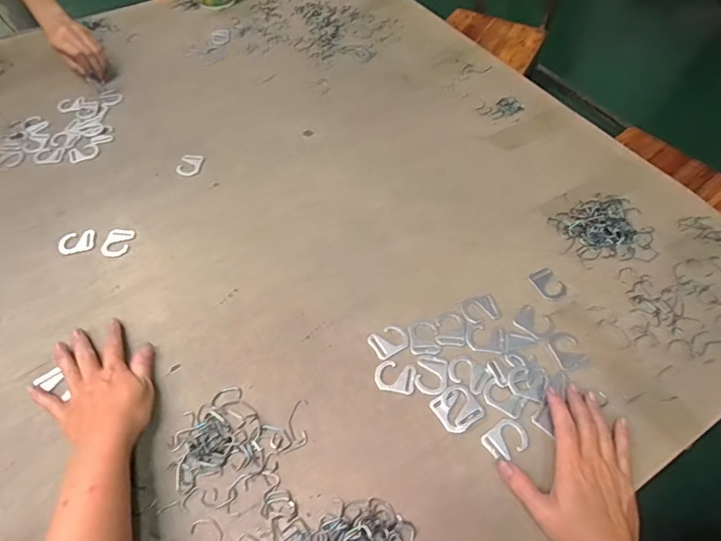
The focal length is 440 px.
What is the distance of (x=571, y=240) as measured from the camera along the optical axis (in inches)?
23.54

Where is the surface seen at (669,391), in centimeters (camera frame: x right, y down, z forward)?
(33.9, 13.3, 48.5)

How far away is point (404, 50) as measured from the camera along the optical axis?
2.839 ft

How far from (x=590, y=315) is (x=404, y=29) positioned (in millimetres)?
693

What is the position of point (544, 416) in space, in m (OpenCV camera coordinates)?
(0.193, 0.153, 0.464)

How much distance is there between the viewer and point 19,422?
1.511ft

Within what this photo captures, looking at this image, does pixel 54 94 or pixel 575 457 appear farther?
pixel 54 94

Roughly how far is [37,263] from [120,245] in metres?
0.107

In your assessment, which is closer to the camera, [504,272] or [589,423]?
[589,423]

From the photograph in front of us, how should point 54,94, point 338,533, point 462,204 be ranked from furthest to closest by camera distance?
point 54,94
point 462,204
point 338,533

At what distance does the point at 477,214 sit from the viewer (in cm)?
61.3

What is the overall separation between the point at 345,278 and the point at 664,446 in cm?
38.3

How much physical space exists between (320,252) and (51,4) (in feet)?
2.344

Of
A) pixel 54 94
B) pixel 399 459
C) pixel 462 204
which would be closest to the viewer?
pixel 399 459

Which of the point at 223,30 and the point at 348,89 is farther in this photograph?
the point at 223,30

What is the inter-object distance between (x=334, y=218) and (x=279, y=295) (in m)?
0.133

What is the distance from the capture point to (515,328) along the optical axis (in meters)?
0.524

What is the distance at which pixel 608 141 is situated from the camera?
0.704m

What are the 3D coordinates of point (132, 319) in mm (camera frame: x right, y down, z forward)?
(-279, 60, 542)

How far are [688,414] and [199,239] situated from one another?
61.8cm

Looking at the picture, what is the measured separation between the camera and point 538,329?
0.528 meters

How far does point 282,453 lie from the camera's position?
44.5cm

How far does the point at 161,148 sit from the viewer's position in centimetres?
71.5
